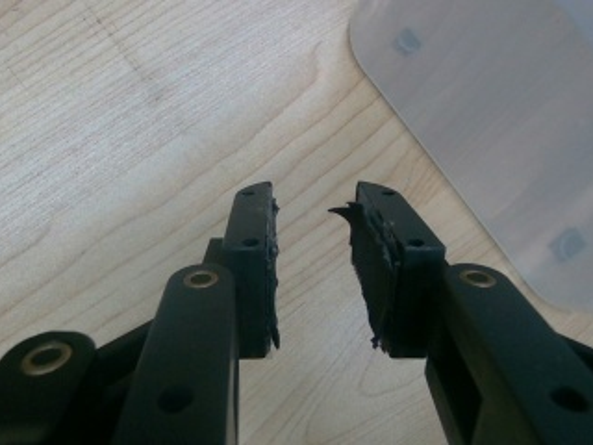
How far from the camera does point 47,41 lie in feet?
0.527

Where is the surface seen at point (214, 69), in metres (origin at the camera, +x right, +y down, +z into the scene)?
(-0.035, -0.065, 0.171)

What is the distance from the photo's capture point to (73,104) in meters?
0.160

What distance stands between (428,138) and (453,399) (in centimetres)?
13.3

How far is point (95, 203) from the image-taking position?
0.518 ft

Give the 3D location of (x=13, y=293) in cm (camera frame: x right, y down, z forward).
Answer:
(-10.8, 2.7, 15.0)

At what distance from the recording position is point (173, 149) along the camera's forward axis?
165 mm

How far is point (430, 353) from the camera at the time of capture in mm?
82

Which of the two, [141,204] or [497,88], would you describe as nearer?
[141,204]

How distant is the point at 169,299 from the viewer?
70 millimetres

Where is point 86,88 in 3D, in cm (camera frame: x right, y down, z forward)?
(-8.6, -5.5, 16.1)

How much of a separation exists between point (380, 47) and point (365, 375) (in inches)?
5.65

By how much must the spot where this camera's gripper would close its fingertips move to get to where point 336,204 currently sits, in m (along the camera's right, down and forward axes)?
(0.010, -0.010, 0.061)

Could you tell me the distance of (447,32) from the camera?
7.42 inches

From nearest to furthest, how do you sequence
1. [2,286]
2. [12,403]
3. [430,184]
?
[12,403], [2,286], [430,184]

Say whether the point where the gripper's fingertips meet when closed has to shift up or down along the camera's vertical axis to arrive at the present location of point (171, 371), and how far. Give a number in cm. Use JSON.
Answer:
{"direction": "down", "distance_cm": 1.9}

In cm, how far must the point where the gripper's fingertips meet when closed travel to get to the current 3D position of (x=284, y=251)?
5.8

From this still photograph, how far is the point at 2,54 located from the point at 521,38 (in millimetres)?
230

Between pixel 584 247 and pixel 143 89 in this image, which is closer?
pixel 143 89

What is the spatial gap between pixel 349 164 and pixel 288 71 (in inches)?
1.91

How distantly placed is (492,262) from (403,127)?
0.237ft

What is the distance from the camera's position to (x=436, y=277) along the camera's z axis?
8.1 cm

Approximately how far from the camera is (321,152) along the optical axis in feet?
0.571

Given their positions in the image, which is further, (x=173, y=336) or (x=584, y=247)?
(x=584, y=247)

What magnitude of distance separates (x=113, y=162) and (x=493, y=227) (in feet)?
0.544

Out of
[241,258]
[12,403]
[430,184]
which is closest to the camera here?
[12,403]

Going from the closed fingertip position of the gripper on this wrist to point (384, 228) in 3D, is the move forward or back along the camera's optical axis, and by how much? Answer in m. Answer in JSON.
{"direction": "back", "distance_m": 0.021}
